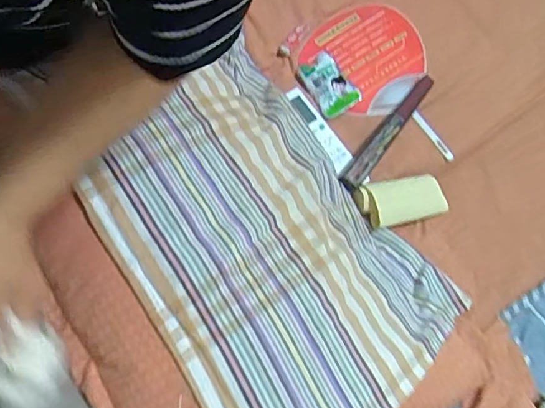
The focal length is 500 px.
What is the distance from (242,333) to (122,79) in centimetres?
31.6

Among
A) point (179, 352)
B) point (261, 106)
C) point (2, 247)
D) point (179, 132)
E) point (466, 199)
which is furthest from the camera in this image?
point (466, 199)

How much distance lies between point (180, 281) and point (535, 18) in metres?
0.913

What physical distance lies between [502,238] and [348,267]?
12.54 inches

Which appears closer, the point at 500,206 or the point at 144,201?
the point at 144,201

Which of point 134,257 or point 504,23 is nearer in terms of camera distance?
point 134,257

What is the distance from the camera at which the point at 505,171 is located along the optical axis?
2.874 ft

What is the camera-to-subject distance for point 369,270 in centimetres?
70.4

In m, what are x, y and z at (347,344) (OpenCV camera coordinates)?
(0.090, 0.170, 0.605)

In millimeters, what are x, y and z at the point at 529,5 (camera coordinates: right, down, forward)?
(525, -406, 1031)

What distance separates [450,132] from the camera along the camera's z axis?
94.5cm

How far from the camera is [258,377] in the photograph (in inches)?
22.18

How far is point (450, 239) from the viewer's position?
83.0cm

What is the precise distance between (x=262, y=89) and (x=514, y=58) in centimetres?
52.9

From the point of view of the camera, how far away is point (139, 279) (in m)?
0.568

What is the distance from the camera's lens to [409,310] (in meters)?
0.708

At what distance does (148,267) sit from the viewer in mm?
568

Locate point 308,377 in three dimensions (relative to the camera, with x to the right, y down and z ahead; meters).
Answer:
(0.040, 0.200, 0.573)

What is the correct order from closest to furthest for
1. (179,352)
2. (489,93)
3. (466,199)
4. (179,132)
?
(179,352) < (179,132) < (466,199) < (489,93)

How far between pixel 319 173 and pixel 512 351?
15.12 inches

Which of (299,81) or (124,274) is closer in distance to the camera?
(124,274)

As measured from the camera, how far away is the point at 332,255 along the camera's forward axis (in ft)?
2.172

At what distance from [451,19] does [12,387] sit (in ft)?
3.186
